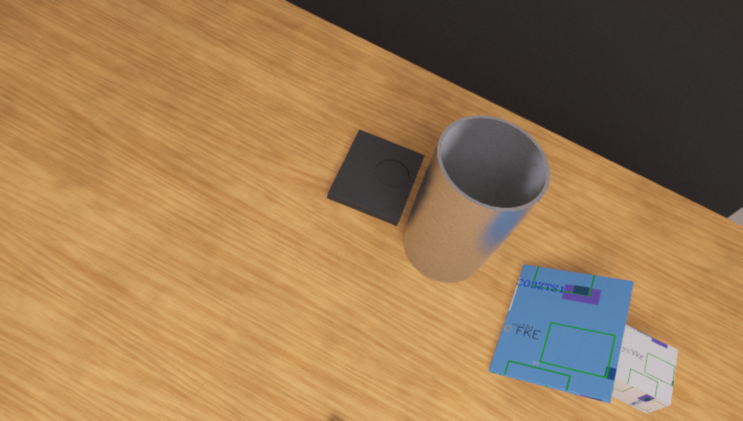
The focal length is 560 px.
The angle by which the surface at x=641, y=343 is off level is 0 deg.
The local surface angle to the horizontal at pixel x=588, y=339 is 31 deg.
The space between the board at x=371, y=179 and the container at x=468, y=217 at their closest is 1 cm.
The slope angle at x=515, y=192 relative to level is 89 deg.
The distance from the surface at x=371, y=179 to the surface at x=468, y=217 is 19 cm.
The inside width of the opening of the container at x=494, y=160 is 10 cm.
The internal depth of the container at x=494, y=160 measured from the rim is 17 cm.
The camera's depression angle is 57 deg.
